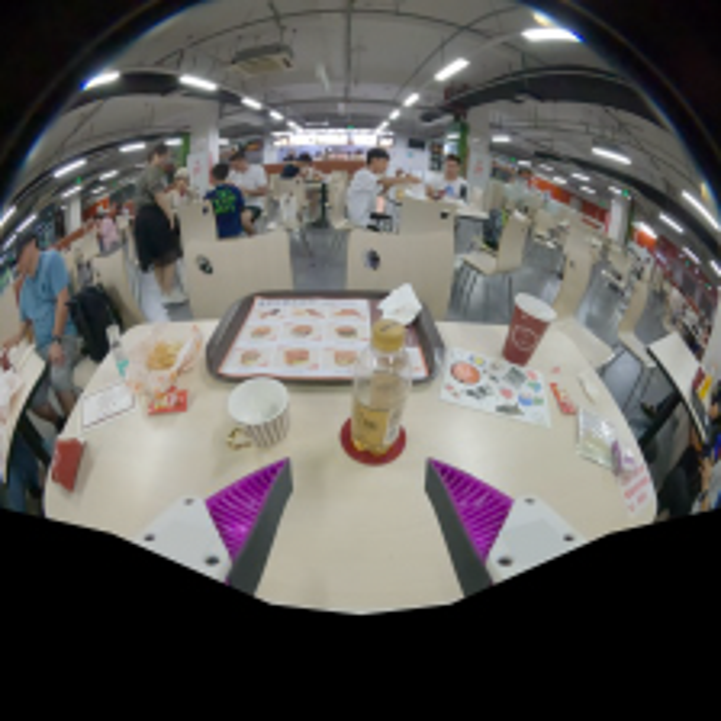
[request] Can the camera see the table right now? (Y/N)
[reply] Y.
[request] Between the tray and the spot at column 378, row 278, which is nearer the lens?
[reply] It looks like the tray is nearer.
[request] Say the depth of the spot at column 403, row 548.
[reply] Approximately 0.256 metres.
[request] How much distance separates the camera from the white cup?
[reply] I'd estimate 0.368 metres.
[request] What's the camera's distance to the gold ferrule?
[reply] I can't find the gold ferrule in this picture.
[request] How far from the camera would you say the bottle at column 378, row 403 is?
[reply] About 0.270 metres.
